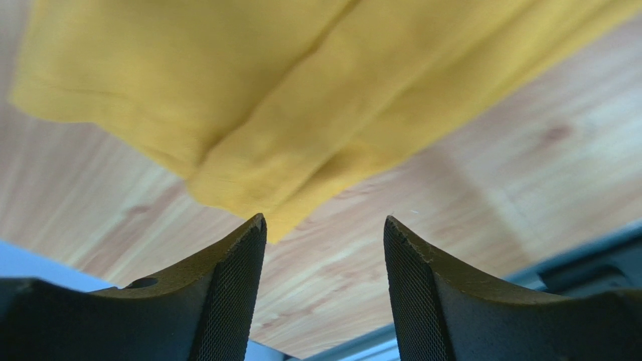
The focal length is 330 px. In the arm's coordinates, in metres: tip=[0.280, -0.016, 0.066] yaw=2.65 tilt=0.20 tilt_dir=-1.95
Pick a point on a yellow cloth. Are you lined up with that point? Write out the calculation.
Yellow cloth: at (279, 96)
Where the gripper would land: (327, 159)
Gap right in the image ~ -0.025 m
Gap up in the image ~ 0.039 m
Image right, in the arm's axes = (cos(yaw), sin(yaw)) = (cos(2.65), sin(2.65)) = (-0.882, 0.472)
Image up, in the arm's axes = (-sin(yaw), cos(yaw)) = (-0.472, -0.882)
Move = gap right * image right + gap up * image up = -0.025 * (-0.882, 0.472) + 0.039 * (-0.472, -0.882) = (0.004, -0.046) m
New position = tip + move = (0.280, -0.016) + (0.004, -0.046) = (0.284, -0.062) m
Distance to move = sqrt(0.004**2 + (-0.046)**2) = 0.046 m
Lined up (within 0.02 m)? 0.046 >= 0.02, so no
